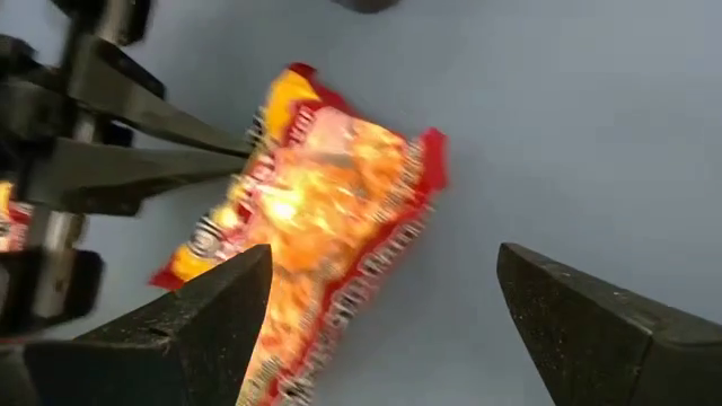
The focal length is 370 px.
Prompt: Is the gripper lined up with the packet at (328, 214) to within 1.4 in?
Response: yes

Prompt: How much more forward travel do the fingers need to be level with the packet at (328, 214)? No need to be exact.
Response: around 0.02 m

